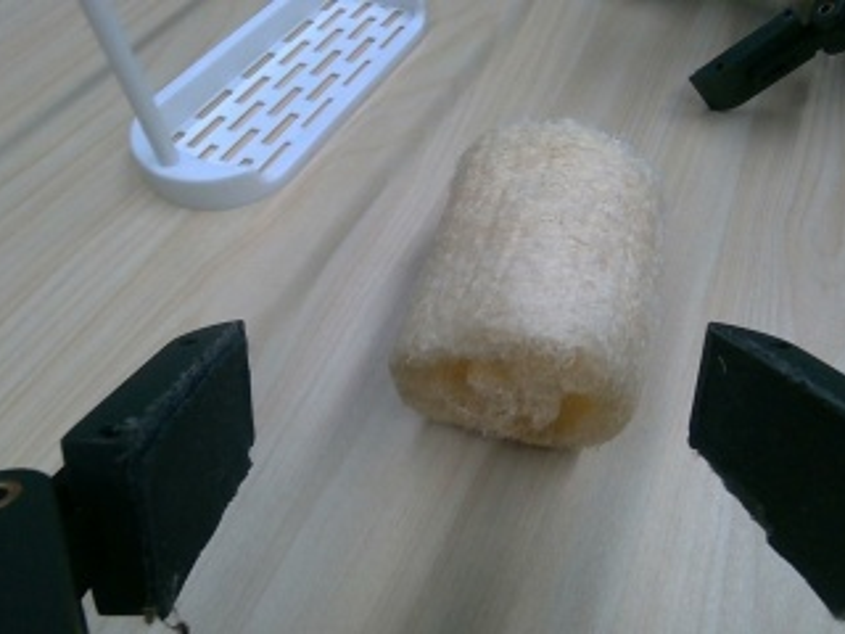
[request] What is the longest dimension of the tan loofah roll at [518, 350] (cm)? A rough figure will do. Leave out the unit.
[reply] 8
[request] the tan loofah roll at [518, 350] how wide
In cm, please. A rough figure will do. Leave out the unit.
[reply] 5
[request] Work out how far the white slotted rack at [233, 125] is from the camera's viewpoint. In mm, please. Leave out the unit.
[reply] 245
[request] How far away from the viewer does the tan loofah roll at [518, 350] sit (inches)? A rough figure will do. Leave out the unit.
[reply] 5
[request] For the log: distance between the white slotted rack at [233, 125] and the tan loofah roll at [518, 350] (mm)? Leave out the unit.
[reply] 184
